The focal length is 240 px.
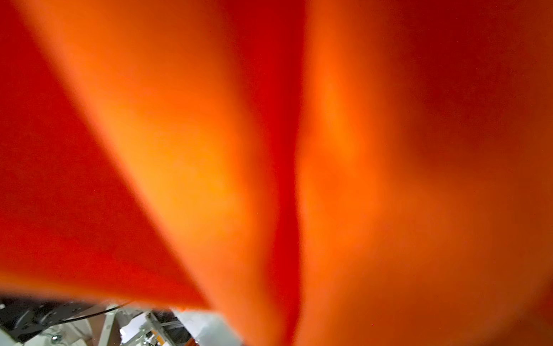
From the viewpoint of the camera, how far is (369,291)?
0.177 feet

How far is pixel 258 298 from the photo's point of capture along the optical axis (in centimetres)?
6.7

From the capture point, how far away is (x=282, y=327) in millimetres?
69

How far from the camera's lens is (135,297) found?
6.1 centimetres

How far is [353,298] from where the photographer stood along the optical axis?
0.185ft

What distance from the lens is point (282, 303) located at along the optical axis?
2.59 inches
